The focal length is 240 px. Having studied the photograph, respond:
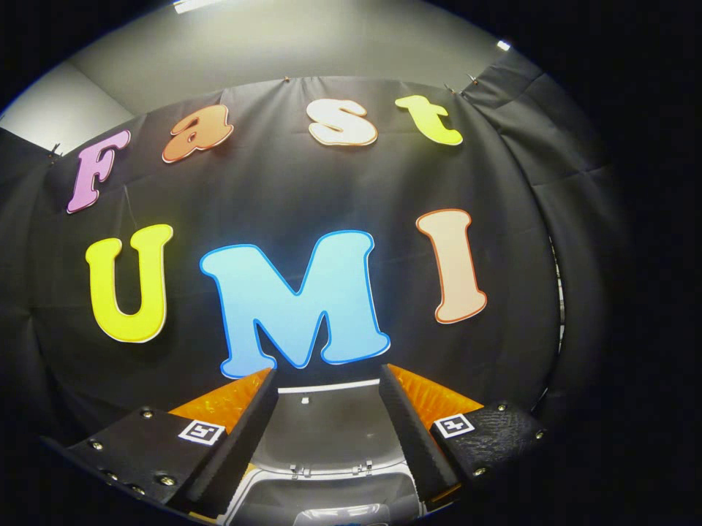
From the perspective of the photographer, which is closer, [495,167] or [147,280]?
[147,280]

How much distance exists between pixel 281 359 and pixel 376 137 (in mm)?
621

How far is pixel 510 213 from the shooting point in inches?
21.54

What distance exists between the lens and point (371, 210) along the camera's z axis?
486mm

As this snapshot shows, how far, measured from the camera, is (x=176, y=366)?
1.099 feet

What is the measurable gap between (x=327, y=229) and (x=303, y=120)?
0.36 m

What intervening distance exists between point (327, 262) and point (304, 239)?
0.218 feet

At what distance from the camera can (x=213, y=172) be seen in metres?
0.43

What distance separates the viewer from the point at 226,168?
0.44m

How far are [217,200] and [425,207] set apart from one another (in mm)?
463

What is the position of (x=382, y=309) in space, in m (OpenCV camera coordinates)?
(0.063, 0.104, 0.453)

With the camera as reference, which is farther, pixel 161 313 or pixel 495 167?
pixel 495 167

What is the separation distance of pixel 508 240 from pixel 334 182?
49.1 centimetres

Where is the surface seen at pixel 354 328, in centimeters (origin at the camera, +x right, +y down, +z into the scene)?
(0.8, 14.0, 42.9)

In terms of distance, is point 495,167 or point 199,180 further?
point 495,167

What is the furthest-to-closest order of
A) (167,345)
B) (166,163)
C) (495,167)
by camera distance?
(495,167), (166,163), (167,345)

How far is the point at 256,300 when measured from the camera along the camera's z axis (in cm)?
39.7

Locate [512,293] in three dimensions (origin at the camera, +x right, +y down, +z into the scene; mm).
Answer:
(444, 88, 519)

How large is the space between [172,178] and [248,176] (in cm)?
20.7

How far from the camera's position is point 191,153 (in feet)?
1.40

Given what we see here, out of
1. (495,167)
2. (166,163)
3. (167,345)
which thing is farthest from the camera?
(495,167)

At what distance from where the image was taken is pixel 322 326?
0.42 m

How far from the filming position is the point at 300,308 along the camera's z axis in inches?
16.23
